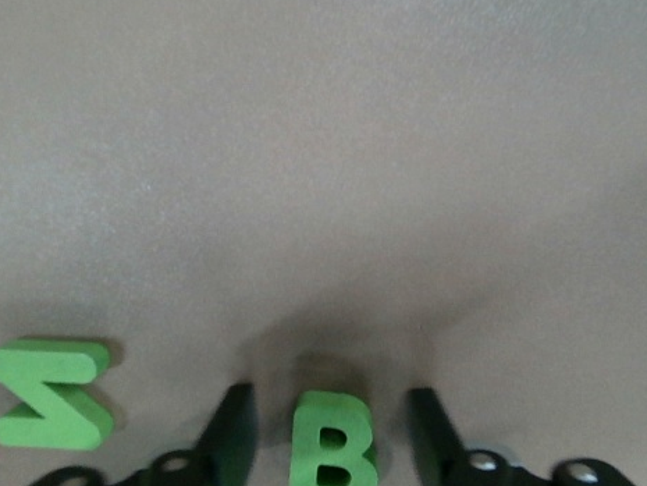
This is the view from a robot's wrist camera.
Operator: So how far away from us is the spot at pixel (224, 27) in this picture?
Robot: 140 mm, roughly.
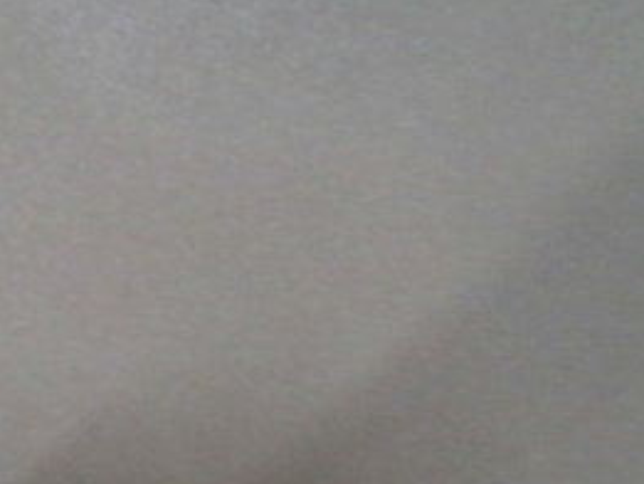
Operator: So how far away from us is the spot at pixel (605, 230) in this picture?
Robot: 155 mm, roughly.
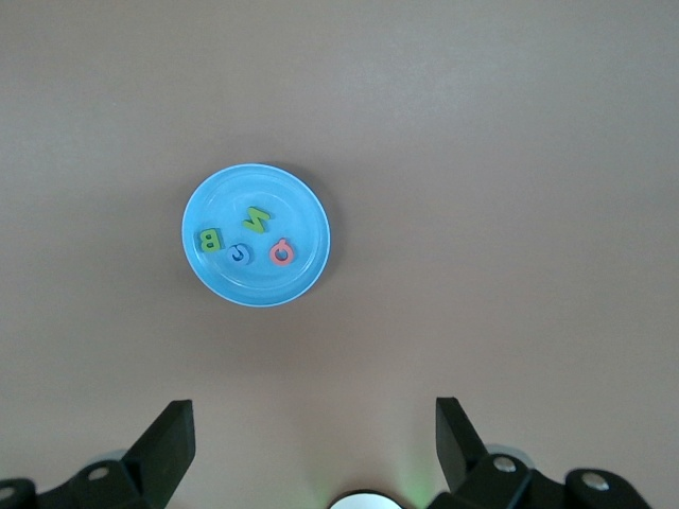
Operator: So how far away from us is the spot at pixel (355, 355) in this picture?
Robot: 628 mm, roughly.
